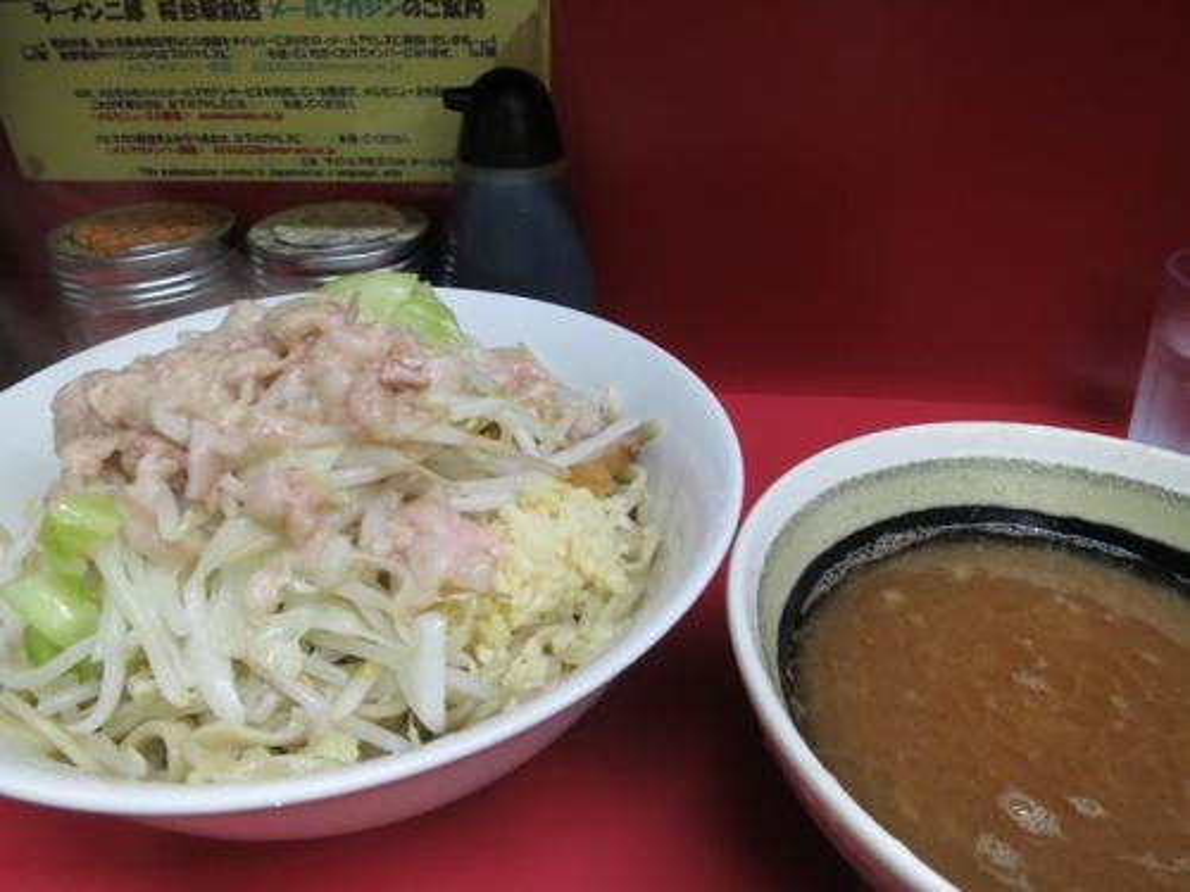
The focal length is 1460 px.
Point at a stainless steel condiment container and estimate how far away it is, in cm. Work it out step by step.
Location: (143, 265)
Edge pixels: (55, 284), (234, 246)
Size in the image = sqrt((234 - 55)^2 + (284 - 246)^2) = 183 px
Physical size ≈ 7.4 cm
Distance from the camera = focal length * physical size / size in the image = 1460 * 7.4 / 183 = 59.0 cm
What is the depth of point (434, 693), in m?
0.415
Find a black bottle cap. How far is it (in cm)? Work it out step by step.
Location: (505, 120)
Edge pixels: (443, 91), (560, 151)
Size in the image = sqrt((560 - 443)^2 + (151 - 91)^2) = 131 px
Physical size ≈ 4.9 cm
Distance from the camera = focal length * physical size / size in the image = 1460 * 4.9 / 131 = 54.6 cm
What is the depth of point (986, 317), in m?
0.596
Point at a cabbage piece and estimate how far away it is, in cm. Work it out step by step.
Location: (401, 305)
Edge pixels: (334, 279), (465, 336)
Size in the image = sqrt((465 - 334)^2 + (336 - 279)^2) = 143 px
Physical size ≈ 4.7 cm
Distance from the camera = focal length * physical size / size in the image = 1460 * 4.7 / 143 = 48.0 cm
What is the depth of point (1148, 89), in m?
0.538
